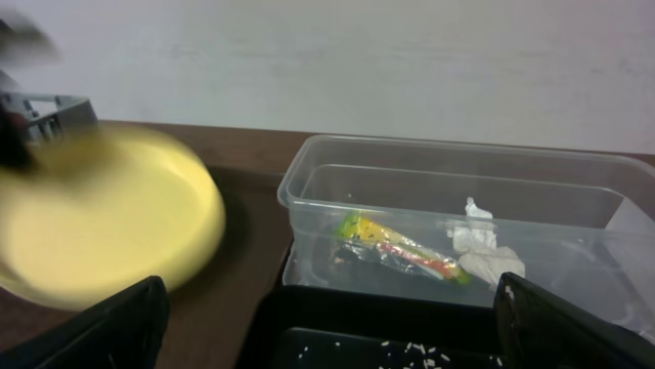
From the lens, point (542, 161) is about 32.4 cm away.
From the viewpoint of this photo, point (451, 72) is 53.1 cm away.
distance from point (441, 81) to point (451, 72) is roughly 2.0 cm
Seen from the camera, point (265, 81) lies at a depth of 59.5 cm.
